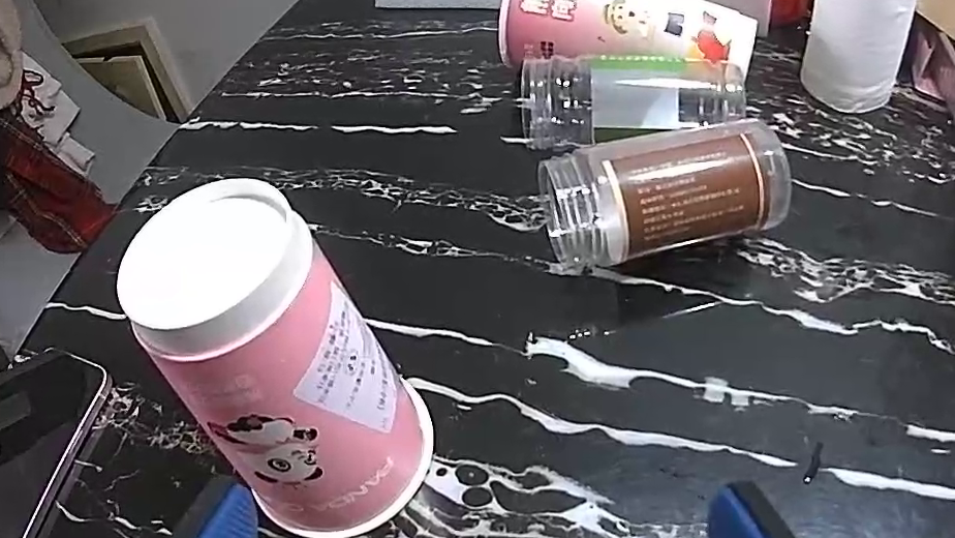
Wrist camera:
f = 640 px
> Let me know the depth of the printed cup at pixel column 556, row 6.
Close to 37.2 cm.
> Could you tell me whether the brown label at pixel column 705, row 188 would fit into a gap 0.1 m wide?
Yes.
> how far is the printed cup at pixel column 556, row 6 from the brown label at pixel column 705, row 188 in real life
About 17.5 cm.
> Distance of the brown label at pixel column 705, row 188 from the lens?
Around 28.0 cm.
